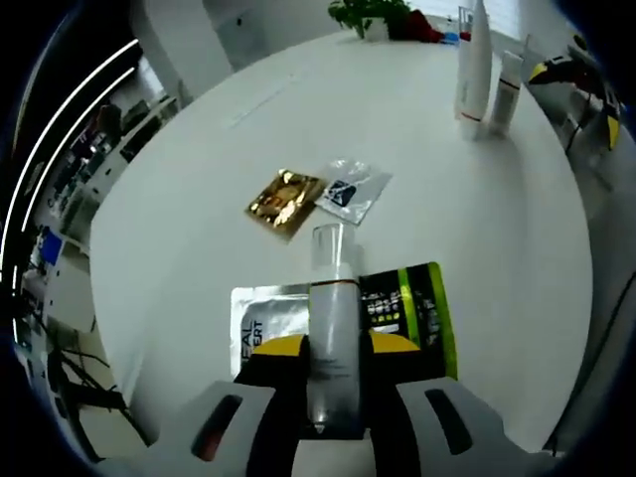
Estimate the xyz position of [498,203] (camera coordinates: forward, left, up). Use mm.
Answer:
(144, -165, 32)

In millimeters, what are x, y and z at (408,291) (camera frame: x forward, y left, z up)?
(131, -59, -37)

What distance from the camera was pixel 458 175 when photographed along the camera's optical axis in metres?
0.169

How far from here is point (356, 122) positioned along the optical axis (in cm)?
24.3

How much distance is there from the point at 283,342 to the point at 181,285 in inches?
6.00

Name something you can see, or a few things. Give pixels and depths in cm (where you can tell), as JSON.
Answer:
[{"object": "green plant", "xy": [373, 15]}, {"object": "smaller tube", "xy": [505, 89]}, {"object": "tall white tube", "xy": [474, 70]}, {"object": "white table", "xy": [199, 230], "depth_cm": 21.0}, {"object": "clear cap", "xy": [333, 248]}]

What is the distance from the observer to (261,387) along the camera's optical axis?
6.0 cm

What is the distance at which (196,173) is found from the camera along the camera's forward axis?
0.279 meters

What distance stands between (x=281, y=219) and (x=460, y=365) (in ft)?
0.606

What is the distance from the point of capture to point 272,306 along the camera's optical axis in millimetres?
147

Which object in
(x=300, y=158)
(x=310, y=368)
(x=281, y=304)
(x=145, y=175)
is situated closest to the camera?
(x=310, y=368)

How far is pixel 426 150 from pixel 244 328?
242 mm

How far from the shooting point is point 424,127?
0.702ft

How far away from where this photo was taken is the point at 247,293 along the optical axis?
0.517 ft

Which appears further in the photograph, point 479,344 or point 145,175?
point 145,175

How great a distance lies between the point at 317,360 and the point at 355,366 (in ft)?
0.063

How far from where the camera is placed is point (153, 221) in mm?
253

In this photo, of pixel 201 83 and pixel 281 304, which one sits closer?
pixel 281 304
